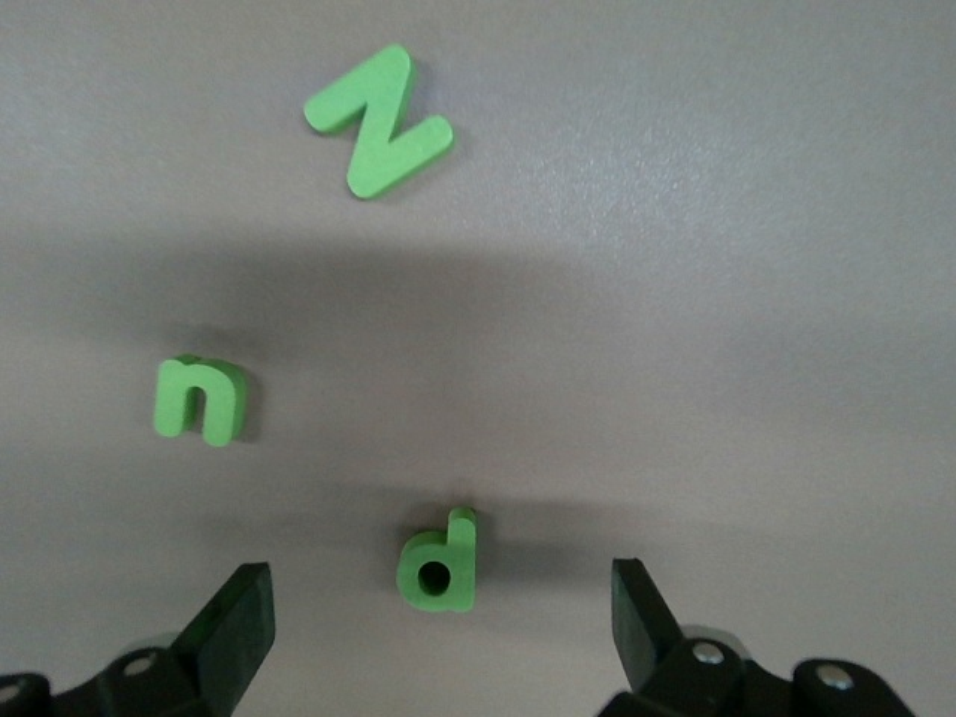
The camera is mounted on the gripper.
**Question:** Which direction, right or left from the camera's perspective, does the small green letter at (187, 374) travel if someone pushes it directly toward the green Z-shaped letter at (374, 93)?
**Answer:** right

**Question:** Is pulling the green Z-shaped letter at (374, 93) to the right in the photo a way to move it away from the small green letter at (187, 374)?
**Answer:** yes

